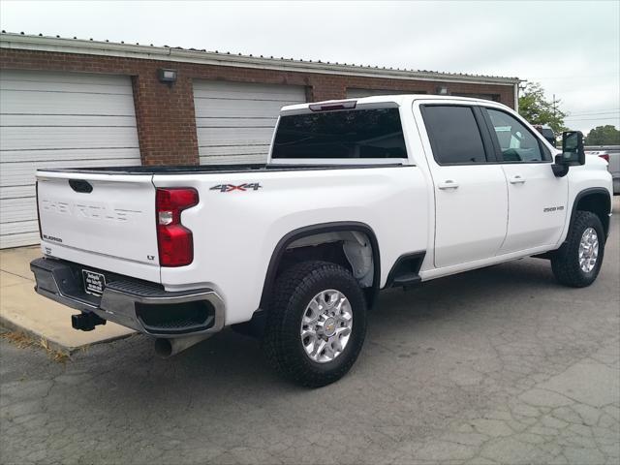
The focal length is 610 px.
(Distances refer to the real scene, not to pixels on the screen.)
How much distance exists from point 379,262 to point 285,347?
41.5 inches

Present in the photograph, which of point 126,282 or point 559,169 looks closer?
point 126,282

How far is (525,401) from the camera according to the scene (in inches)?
153

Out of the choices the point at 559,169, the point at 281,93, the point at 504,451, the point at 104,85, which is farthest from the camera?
the point at 281,93

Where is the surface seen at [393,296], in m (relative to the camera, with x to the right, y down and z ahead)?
(0.91, 0.70, 6.62)

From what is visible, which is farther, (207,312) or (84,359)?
(84,359)

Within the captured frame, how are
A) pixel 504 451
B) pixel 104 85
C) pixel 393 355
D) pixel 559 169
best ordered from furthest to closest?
pixel 104 85, pixel 559 169, pixel 393 355, pixel 504 451

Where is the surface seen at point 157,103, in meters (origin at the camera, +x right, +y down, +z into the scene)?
(-2.66, -2.25, 10.63)

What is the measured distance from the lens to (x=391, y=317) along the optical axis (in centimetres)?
583

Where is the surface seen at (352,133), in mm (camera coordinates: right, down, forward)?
(366, -861, 5297)

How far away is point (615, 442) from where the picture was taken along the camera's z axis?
3.37m

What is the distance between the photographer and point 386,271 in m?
4.61

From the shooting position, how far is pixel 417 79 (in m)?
15.8

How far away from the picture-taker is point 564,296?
6.39 m

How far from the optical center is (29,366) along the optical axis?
15.6 feet

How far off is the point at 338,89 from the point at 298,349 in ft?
34.5

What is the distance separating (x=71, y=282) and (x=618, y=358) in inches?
158

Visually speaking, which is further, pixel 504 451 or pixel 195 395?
pixel 195 395

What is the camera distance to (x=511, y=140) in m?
5.94

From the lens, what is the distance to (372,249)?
4.50 meters

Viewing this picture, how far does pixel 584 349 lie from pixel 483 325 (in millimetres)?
916

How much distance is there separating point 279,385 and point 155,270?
135 centimetres

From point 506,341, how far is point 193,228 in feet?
9.70
